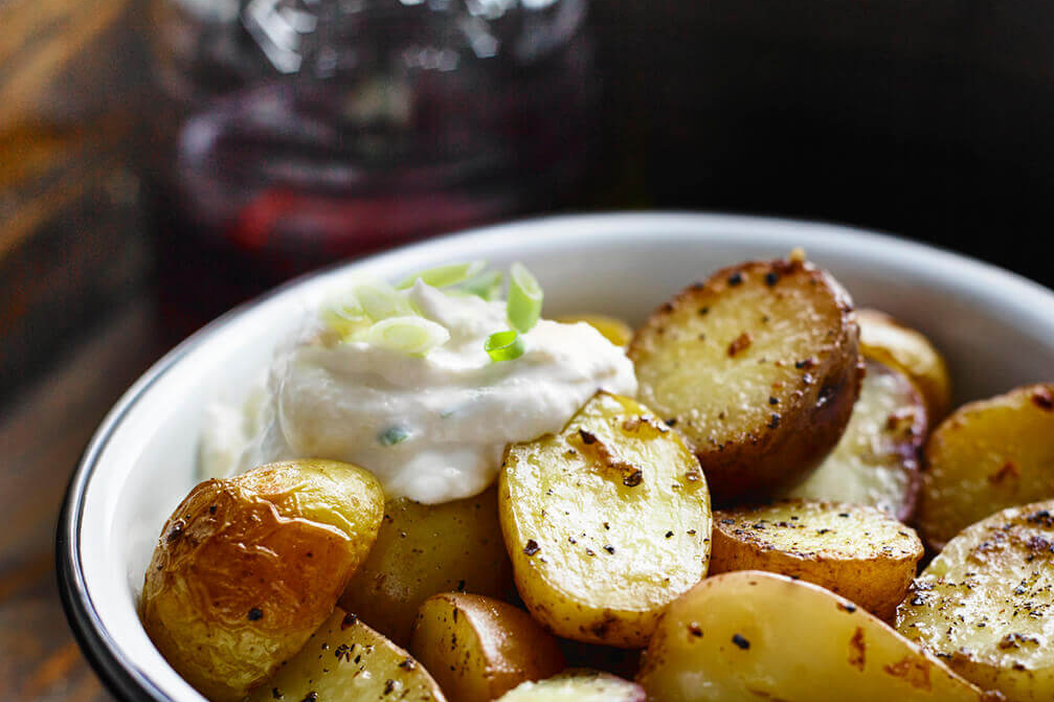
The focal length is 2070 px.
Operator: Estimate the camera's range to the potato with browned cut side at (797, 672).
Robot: 27.6 cm
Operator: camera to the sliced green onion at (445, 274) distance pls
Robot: 34.0 cm
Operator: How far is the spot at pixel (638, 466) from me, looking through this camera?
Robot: 30.9 cm
